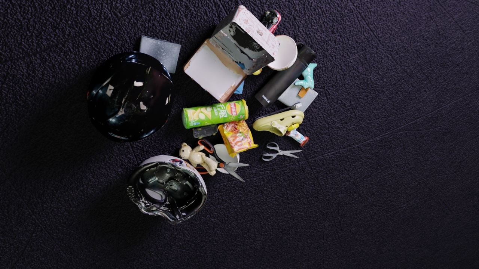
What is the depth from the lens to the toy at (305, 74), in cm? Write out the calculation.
Opposite edges: (309, 63), (305, 88)
True span across the view ≈ 8.9 cm
Apparent span = √((309 - 305)² + (88 - 63)²) = 25 px
Focal length ≈ 340 px
Depth = focal length · true span / apparent span = 340 · 8.9 / 25 = 121.0 cm
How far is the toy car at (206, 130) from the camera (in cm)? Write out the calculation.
Opposite edges: (192, 134), (217, 129)
True span across the view ≈ 8.9 cm
Apparent span = √((217 - 192)² + (134 - 129)²) = 25 px
Depth = focal length · true span / apparent span = 340 · 8.9 / 25 = 121.0 cm
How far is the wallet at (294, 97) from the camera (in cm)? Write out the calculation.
Opposite edges: (298, 78), (280, 101)
True span across the view ≈ 10.6 cm
Apparent span = √((298 - 280)² + (101 - 78)²) = 29 px
Depth = focal length · true span / apparent span = 340 · 10.6 / 29 = 124.3 cm
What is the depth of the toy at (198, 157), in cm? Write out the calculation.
Opposite edges: (180, 147), (217, 166)
True span across the view ≈ 14.4 cm
Apparent span = √((217 - 180)² + (166 - 147)²) = 42 px
Depth = focal length · true span / apparent span = 340 · 14.4 / 42 = 116.6 cm
